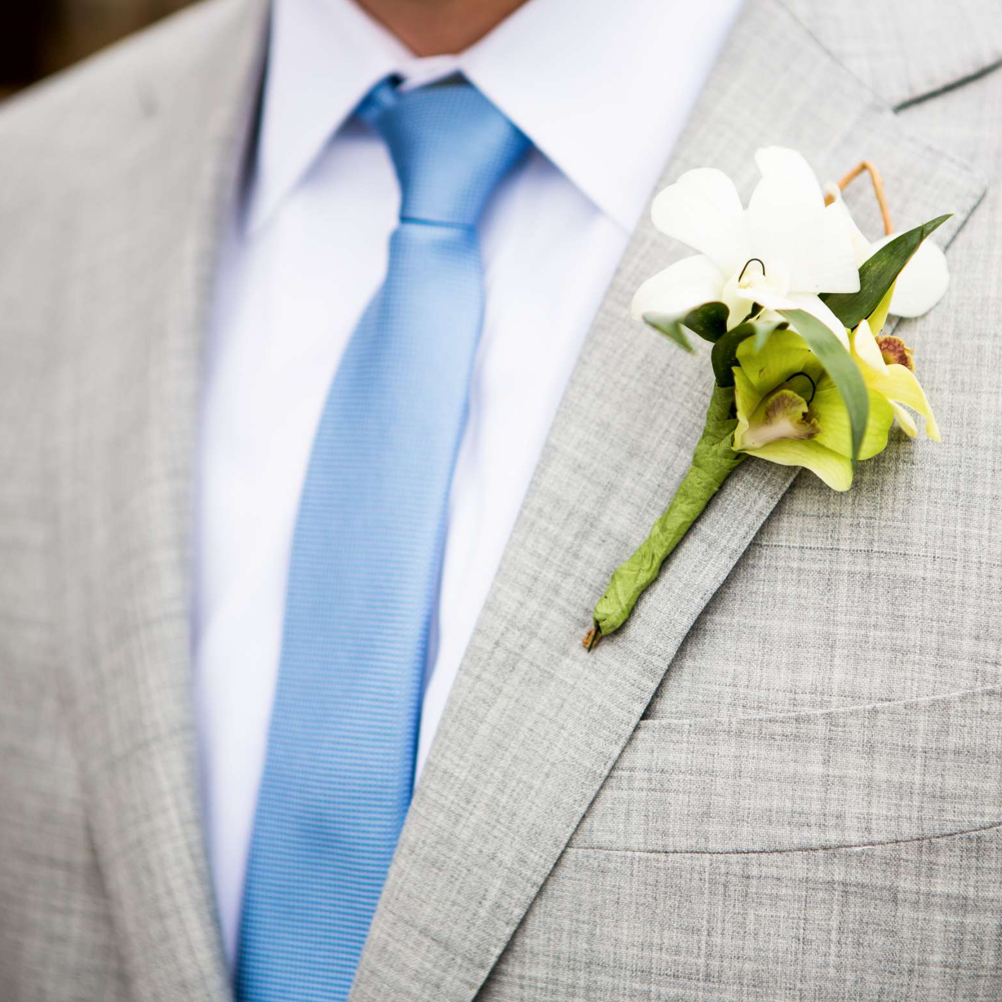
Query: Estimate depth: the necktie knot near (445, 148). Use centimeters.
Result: The distance between the lens and the necktie knot near (445, 148) is 43.9 cm.
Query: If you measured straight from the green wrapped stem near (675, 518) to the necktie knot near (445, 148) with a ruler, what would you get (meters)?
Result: Going straight from the green wrapped stem near (675, 518) to the necktie knot near (445, 148) covers 0.132 m.
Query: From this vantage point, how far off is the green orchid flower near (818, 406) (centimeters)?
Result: Looking through the camera, the green orchid flower near (818, 406) is about 35.4 cm away.
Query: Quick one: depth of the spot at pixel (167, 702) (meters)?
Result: From the lens, the spot at pixel (167, 702) is about 0.414 m away.
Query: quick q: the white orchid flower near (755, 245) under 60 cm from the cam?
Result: Yep.
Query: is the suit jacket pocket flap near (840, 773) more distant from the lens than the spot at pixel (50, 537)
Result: Nope.
